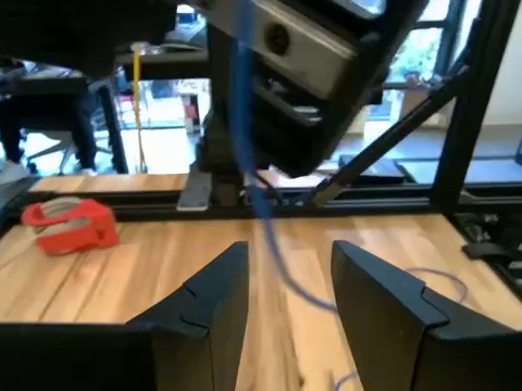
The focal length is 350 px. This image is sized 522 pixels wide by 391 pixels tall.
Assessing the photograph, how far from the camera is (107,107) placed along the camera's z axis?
2173 millimetres

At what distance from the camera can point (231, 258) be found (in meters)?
0.090

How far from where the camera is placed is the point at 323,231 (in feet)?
1.862

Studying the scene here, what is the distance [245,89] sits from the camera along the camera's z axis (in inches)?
3.58

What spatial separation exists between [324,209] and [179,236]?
242 millimetres

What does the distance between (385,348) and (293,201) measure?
0.537 m

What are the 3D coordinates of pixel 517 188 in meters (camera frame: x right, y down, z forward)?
(0.460, -0.013, 0.640)

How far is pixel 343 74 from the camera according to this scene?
0.067 metres

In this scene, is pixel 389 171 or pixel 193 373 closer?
pixel 193 373

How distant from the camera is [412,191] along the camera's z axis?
635 millimetres

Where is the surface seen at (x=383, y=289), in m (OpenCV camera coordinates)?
(0.024, 0.019, 0.071)

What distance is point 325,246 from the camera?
53.1cm

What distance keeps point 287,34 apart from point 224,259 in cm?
5.4

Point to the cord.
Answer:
(274, 244)

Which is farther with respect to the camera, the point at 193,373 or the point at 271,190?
the point at 271,190

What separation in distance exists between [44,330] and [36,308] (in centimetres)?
48.0

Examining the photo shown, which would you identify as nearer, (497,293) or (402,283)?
(402,283)

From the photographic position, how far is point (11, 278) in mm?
469
